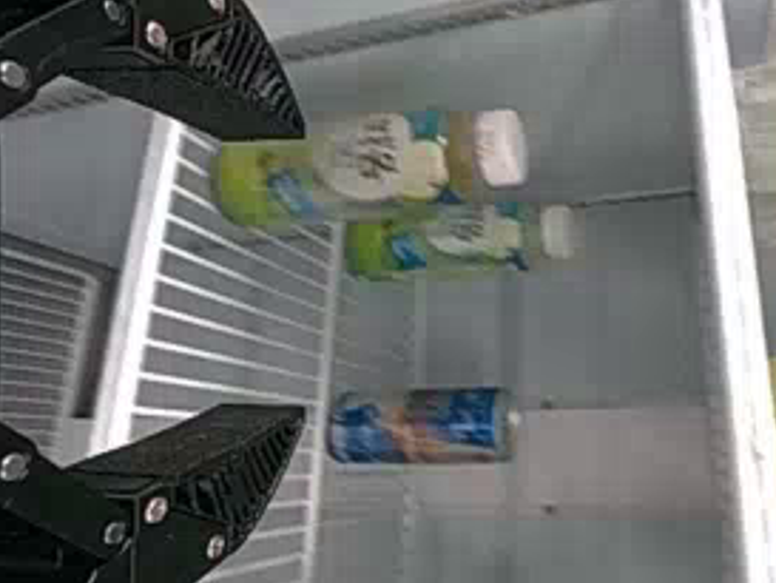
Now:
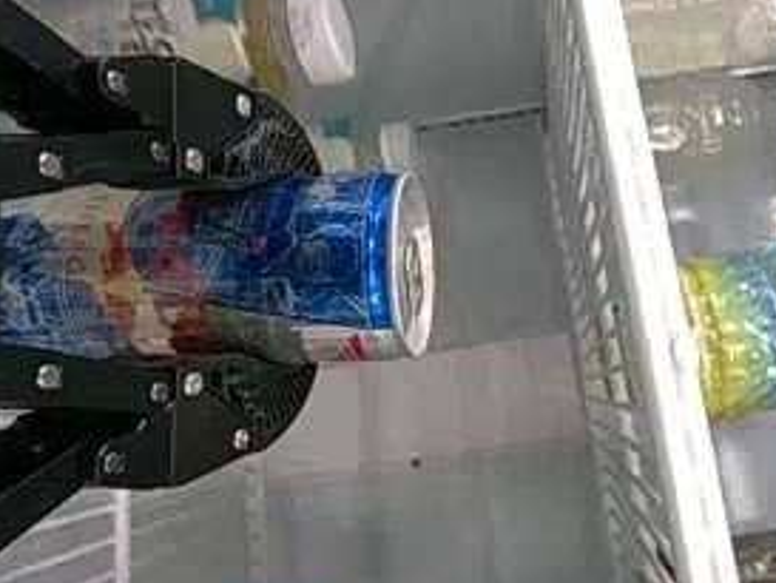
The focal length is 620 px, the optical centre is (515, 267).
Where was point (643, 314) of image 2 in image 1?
[732, 409]
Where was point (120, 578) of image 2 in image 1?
[308, 561]
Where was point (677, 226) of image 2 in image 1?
out of view
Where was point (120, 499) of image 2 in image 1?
[314, 496]
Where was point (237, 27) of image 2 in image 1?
[439, 143]
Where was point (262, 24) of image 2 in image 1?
[458, 140]
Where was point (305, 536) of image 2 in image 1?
[449, 558]
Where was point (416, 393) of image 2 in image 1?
[557, 444]
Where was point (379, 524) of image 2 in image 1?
[513, 560]
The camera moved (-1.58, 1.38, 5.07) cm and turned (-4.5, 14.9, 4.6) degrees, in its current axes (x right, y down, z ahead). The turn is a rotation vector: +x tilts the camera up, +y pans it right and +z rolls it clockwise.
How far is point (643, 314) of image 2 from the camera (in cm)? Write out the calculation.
Same point in image 1: (732, 409)
Lens distortion: small
Without the rotation = (732, 409) rotated by (4.5, -14.9, -4.6) degrees = (569, 342)
Disparity in x = 569 - 643 = -74 px
Pixels from centre = 569 - 515 = 54 px
Depth = (focal length · move right - pixels from centre · move ahead) / disparity = (620 · (-1.58) - 54 · 5.07) / (-74) = (-979.6 - 273.78) / (-74) = -1253.38 / (-74) = 16.9 cm
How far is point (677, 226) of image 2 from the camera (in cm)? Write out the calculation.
Same point in image 1: out of view, so can't triangulate
Depth by eye ≈ 53.6 cm
